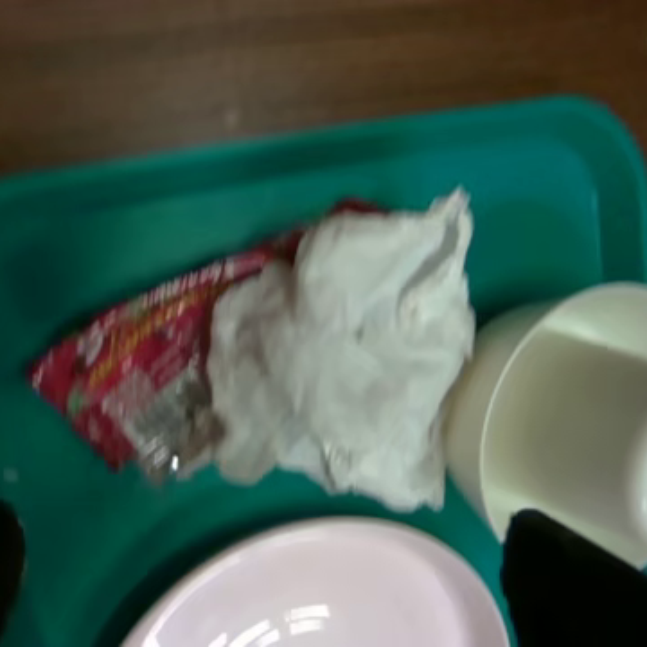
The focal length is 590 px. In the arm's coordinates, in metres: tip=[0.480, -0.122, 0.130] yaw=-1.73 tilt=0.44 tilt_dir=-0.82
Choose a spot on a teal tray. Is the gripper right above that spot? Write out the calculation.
Teal tray: at (56, 241)
Spot straight below the gripper: (175, 394)
Error right in the image ≈ -0.037 m
Error up in the image ≈ 0.050 m
Image right, in the arm's axes = (cos(yaw), sin(yaw)) = (cos(-1.73), sin(-1.73)) = (-0.159, -0.987)
Image up, in the arm's axes = (-sin(yaw), cos(yaw)) = (0.987, -0.159)
Move = error right × image right + error up × image up = -0.037 × (-0.159, -0.987) + 0.050 × (0.987, -0.159) = (0.055, 0.029) m
Goal = tip + move = (0.480, -0.122) + (0.055, 0.029) = (0.535, -0.093) m
Distance to move = √(0.055² + 0.029²) = 0.062 m
Lined up (within 0.02 m)? 0.062 ≥ 0.02, so no
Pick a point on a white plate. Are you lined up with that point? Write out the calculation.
White plate: at (331, 583)
Spot straight below the gripper: (175, 394)
Error right in the image ≈ 0.068 m
Error up in the image ≈ -0.091 m
Image right, in the arm's axes = (cos(yaw), sin(yaw)) = (cos(-1.73), sin(-1.73)) = (-0.159, -0.987)
Image up, in the arm's axes = (-sin(yaw), cos(yaw)) = (0.987, -0.159)
Move = error right × image right + error up × image up = 0.068 × (-0.159, -0.987) + (-0.091) × (0.987, -0.159) = (-0.101, -0.053) m
Goal = tip + move = (0.480, -0.122) + (-0.101, -0.053) = (0.379, -0.175) m
Distance to move = √((-0.101)² + (-0.053)²) = 0.114 m
Lined up (within 0.02 m)? 0.114 ≥ 0.02, so no
